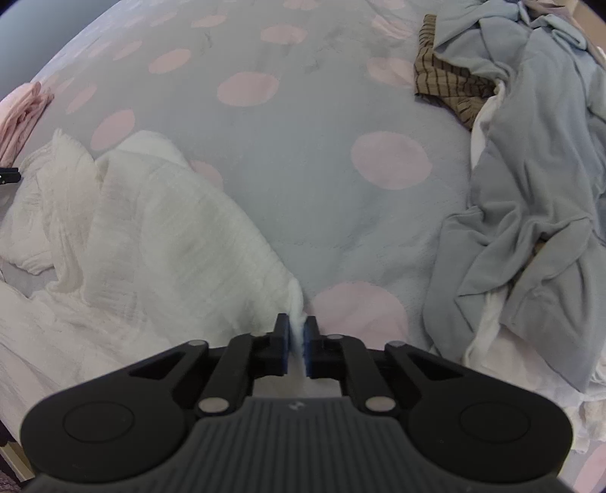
Operator: is the dotted bed seen at [322, 212] further away than 5.6 inches from cam
Write 1 for yes and 0 for no.
Robot: 1
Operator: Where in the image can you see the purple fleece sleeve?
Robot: no purple fleece sleeve in this image
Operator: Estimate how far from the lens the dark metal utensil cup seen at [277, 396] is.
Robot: not found
